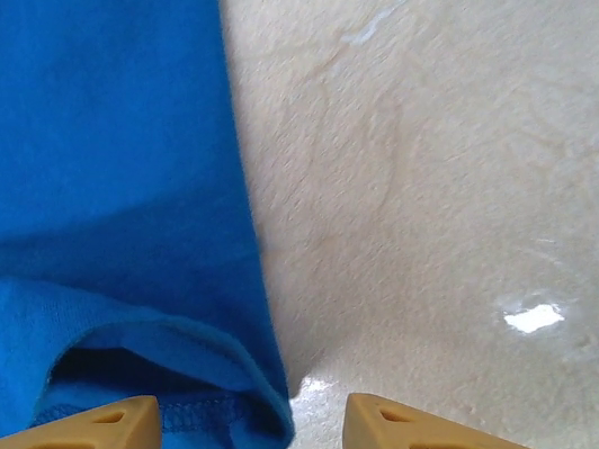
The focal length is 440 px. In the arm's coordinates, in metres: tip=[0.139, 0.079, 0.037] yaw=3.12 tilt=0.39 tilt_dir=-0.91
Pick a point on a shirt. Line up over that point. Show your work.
Shirt: pixel (61, 158)
Going straight down, the gripper lands at: (275, 372)
Offset right in the picture: about -0.061 m
Offset up in the picture: about 0.055 m
Picture right, in the arm's axes = (cos(yaw), sin(yaw)) = (cos(3.12), sin(3.12)) = (-1.000, 0.022)
Picture up, in the arm's axes = (-sin(yaw), cos(yaw)) = (-0.022, -1.000)
Move = offset right * picture right + offset up * picture up = -0.061 * (-1.000, 0.022) + 0.055 * (-0.022, -1.000) = (0.060, -0.056) m
New position = tip + move = (0.139, 0.079) + (0.060, -0.056) = (0.199, 0.023) m
Distance to move = sqrt(0.060^2 + (-0.056)^2) = 0.082 m
Already lined up (within 0.02 m)? 0.082 >= 0.02, so no
